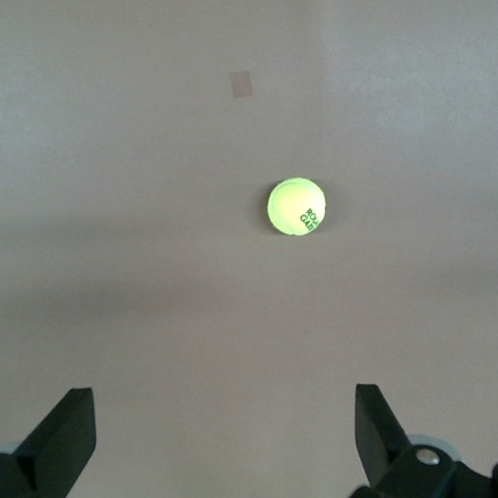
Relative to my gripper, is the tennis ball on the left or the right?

right

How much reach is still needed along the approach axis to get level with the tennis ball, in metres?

0.353 meters

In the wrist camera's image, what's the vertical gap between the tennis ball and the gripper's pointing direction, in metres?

0.058 meters up

